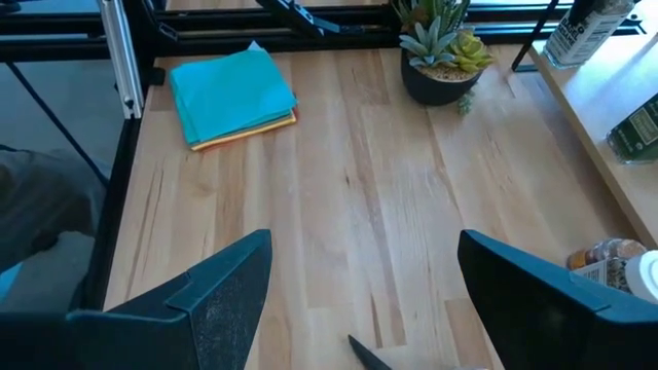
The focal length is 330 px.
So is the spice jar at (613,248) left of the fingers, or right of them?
right

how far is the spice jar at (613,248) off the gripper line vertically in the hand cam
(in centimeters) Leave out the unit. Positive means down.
10.1

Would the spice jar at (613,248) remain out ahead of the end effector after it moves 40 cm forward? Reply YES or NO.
NO

